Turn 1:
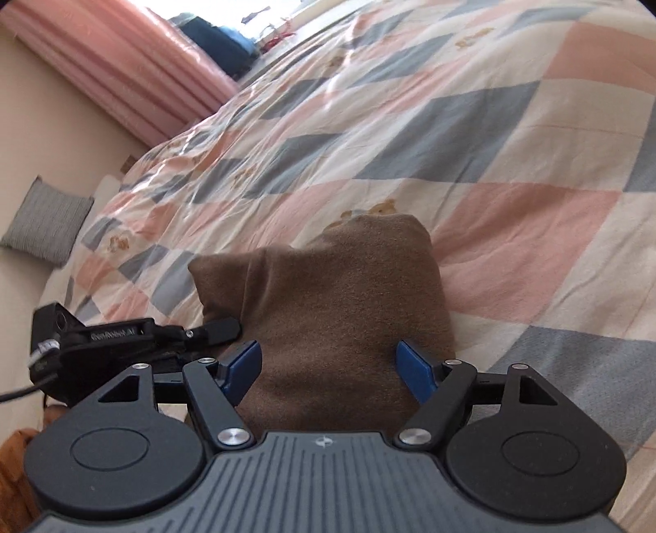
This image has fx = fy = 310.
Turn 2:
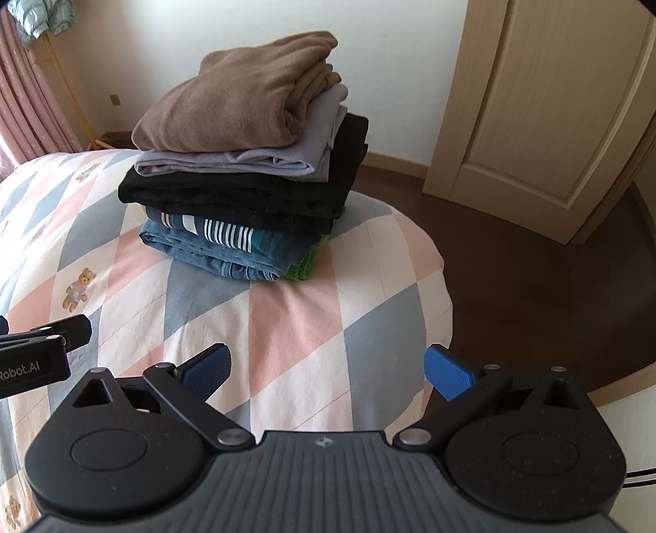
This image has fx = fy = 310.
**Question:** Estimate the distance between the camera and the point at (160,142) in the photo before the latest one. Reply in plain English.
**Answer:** The camera sees the point at (160,142) in the photo before the latest one at a depth of 1591 mm.

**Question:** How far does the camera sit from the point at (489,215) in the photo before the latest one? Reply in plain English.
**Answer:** Measured from the camera, the point at (489,215) in the photo before the latest one is 225 mm away.

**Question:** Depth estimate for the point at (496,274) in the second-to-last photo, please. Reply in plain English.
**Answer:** The point at (496,274) in the second-to-last photo has a depth from the camera of 189 mm.

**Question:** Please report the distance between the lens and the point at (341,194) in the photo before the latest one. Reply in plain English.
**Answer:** The point at (341,194) in the photo before the latest one is at a depth of 329 mm.

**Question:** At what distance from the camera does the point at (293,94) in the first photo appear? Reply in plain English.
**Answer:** The point at (293,94) in the first photo has a depth from the camera of 620 mm.

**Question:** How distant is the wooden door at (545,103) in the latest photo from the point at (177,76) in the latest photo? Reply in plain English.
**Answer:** The point at (177,76) in the latest photo and the wooden door at (545,103) in the latest photo are 1678 mm apart.

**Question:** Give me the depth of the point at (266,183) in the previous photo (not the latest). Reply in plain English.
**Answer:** The point at (266,183) in the previous photo (not the latest) sits 482 mm from the camera.

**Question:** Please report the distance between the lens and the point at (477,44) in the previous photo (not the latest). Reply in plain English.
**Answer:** The camera is separated from the point at (477,44) in the previous photo (not the latest) by 305 mm.

